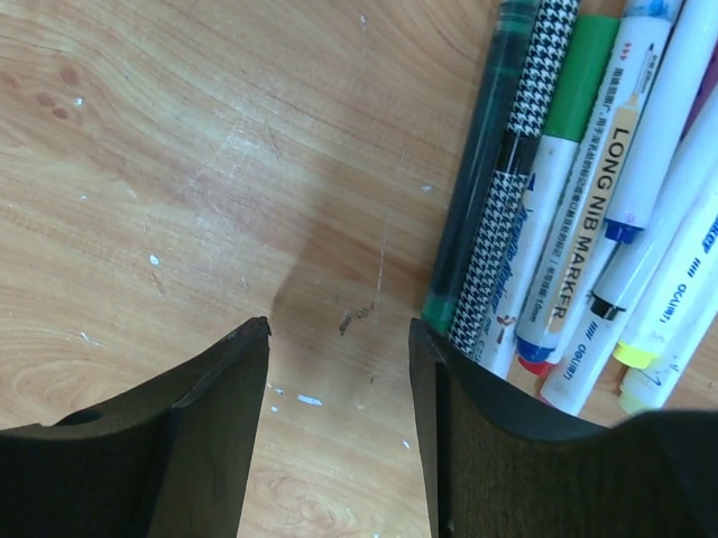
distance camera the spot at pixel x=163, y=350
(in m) The depth is 0.165 metres.
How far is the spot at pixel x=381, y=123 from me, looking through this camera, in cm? Around 13.8 centimetres.
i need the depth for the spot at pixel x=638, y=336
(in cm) Roughly 14.1 centimetres from the viewpoint.
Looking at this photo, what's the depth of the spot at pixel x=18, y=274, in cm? Close to 15.9 centimetres.
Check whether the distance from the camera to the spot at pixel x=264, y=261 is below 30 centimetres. Yes
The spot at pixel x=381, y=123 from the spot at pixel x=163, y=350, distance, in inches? approx 4.1 inches
